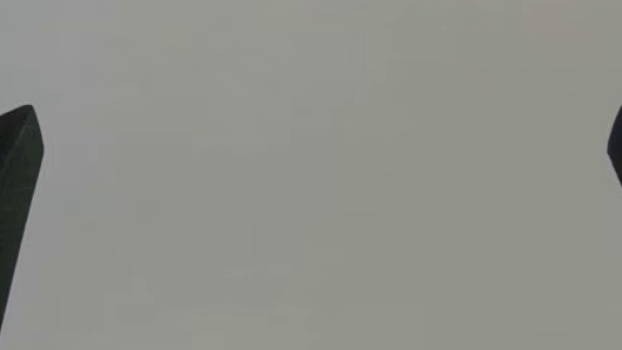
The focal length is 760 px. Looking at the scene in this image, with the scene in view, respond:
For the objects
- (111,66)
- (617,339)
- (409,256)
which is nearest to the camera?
(617,339)

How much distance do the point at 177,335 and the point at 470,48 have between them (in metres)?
0.199

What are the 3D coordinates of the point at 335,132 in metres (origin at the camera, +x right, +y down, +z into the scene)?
(0.011, -0.020, 0.360)

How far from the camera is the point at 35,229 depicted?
35.6 centimetres

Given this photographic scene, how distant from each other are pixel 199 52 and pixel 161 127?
0.060m

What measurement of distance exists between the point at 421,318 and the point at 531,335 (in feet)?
0.129

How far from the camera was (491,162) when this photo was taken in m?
0.329

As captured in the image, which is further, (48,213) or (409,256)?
(48,213)

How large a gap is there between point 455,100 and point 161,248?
15.0cm

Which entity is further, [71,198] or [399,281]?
[71,198]

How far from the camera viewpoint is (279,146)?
361 mm

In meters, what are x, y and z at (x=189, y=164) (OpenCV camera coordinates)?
(-0.059, -0.005, 0.364)

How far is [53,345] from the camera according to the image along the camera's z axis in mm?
309

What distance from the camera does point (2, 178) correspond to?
0.102 m

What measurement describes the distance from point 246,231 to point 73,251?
0.266ft

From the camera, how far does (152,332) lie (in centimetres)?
30.4

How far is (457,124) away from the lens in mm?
348

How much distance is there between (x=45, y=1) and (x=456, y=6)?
27.0 cm

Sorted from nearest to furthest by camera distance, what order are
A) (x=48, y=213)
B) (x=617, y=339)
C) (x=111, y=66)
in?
(x=617, y=339) < (x=48, y=213) < (x=111, y=66)

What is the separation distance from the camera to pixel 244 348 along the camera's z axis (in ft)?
0.954

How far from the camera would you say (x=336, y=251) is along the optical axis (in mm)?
314

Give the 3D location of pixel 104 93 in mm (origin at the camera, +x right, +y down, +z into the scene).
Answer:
(-115, -45, 415)
